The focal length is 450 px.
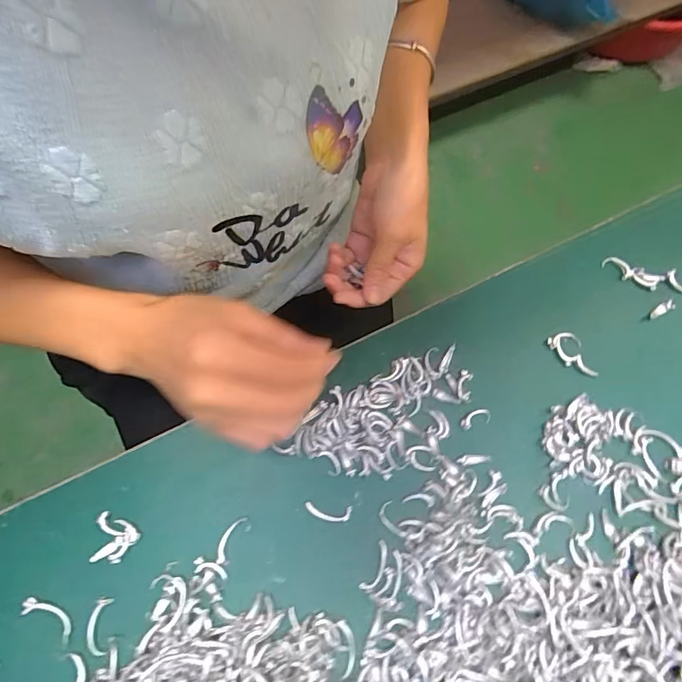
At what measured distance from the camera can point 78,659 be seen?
0.275 metres

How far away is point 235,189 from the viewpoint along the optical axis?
9.26 inches

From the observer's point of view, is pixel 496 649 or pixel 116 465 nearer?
pixel 496 649

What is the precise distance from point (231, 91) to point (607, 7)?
1088mm

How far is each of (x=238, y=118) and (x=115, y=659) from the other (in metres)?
0.309

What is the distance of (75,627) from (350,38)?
0.360 metres

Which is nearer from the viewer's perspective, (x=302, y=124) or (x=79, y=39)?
(x=79, y=39)

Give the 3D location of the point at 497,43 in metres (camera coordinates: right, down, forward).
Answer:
(0.379, -0.717, 1.068)

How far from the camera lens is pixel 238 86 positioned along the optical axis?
20.5 centimetres

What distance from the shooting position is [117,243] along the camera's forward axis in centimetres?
23.3

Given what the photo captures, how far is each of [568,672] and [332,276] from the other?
0.289 meters

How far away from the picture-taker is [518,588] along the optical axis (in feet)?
0.922

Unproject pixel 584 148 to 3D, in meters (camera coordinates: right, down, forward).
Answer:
(0.657, -0.520, 1.191)

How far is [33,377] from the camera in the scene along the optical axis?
3.646 ft

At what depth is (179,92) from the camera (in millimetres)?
196

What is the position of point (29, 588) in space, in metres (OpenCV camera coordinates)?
(-0.189, 0.150, 0.286)

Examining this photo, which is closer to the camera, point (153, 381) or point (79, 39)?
point (79, 39)

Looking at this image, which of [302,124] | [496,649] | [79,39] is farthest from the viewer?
[496,649]

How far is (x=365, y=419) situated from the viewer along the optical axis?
30.6 cm

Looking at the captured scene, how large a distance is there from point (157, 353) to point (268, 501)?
0.386ft

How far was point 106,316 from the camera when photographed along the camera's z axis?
0.266 m

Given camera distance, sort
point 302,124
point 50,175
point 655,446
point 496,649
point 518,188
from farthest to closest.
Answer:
point 518,188 > point 655,446 > point 496,649 > point 302,124 > point 50,175

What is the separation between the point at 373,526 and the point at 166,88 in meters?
0.265
